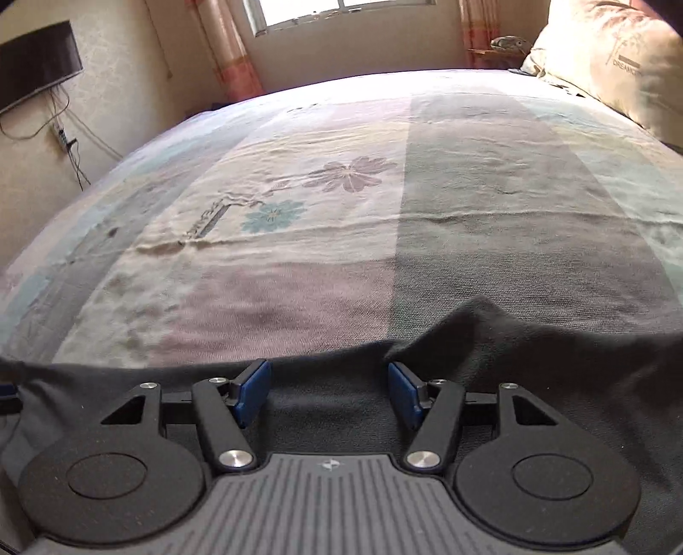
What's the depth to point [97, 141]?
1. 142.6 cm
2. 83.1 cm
1. 142.6 cm
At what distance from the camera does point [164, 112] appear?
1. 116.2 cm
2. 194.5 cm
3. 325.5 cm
2. 194.5 cm
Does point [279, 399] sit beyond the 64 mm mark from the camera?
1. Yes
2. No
1. Yes
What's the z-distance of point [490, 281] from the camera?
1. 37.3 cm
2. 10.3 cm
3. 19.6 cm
3. 19.6 cm
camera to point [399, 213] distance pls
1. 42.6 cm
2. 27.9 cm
2. 27.9 cm
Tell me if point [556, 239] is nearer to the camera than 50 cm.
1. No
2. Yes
2. Yes
